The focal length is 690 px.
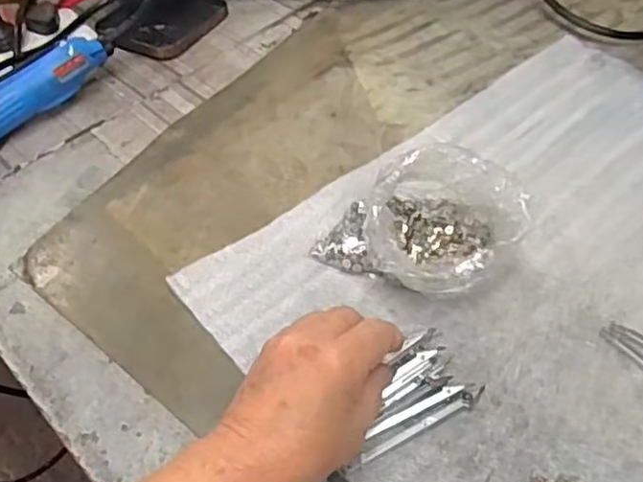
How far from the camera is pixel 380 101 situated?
57.4cm

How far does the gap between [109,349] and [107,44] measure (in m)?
0.288

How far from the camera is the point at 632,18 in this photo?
616 millimetres

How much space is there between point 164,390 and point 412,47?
1.219 ft

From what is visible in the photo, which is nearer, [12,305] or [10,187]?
[12,305]

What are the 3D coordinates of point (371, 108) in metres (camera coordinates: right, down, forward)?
(0.040, -0.107, 0.569)

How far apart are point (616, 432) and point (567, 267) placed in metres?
0.111

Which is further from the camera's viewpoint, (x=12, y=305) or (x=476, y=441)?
(x=12, y=305)

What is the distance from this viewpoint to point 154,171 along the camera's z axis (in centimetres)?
53.0

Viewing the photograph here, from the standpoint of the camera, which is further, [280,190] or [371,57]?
[371,57]

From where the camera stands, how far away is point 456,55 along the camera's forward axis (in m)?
0.605

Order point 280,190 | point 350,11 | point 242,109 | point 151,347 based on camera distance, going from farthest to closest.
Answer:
point 350,11
point 242,109
point 280,190
point 151,347

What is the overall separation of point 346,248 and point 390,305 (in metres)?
0.047

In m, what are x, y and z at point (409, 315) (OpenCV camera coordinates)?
(0.054, 0.047, 0.437)

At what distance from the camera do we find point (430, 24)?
0.633 metres

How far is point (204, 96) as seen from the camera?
0.590 meters

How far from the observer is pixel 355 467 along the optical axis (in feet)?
1.226

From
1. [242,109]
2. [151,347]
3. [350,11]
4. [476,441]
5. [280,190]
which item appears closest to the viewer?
[476,441]

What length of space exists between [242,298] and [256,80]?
236 mm

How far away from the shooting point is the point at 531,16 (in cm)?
62.9

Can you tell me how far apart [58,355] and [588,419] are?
1.035 feet

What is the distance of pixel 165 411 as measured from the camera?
0.402 metres

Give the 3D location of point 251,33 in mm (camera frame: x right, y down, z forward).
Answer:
(-65, -193, 640)
